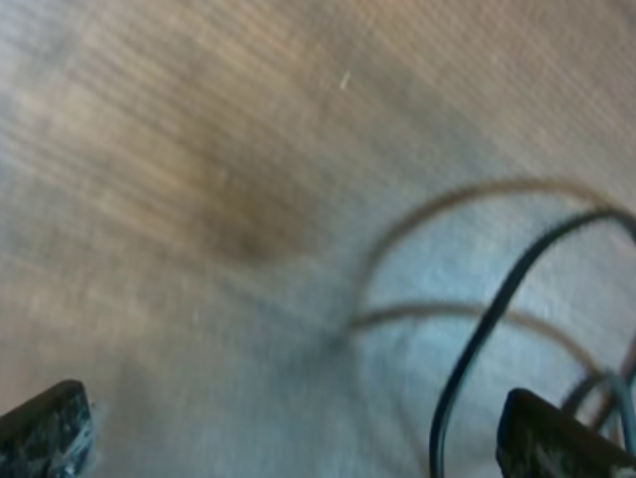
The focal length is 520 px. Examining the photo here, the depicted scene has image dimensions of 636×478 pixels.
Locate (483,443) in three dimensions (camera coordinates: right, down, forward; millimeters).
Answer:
(51, 64, 165)

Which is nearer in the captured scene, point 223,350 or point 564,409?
point 223,350

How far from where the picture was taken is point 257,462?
13.9 cm

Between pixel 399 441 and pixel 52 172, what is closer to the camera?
pixel 52 172

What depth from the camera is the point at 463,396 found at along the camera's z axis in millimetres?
155

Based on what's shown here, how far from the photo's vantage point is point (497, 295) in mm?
146

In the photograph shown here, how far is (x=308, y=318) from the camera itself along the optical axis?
129 millimetres

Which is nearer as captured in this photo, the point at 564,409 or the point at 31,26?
the point at 31,26

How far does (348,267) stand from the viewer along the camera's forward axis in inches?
5.04

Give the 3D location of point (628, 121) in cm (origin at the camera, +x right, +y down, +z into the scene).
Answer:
(8.4, -3.2, 14.1)

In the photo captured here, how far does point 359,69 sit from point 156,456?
104 mm

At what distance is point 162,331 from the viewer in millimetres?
118

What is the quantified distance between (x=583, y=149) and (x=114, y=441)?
140 millimetres

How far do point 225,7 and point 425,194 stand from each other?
63 mm

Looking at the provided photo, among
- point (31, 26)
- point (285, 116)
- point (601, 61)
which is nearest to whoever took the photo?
point (31, 26)

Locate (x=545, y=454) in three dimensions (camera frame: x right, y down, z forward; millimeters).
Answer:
(35, 33, 82)

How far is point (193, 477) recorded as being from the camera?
0.134 meters

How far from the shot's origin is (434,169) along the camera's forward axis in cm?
12.7

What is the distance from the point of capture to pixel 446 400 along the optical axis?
0.502 feet

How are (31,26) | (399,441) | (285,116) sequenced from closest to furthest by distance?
1. (31,26)
2. (285,116)
3. (399,441)

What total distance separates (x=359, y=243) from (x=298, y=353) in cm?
3.2

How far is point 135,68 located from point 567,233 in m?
0.120
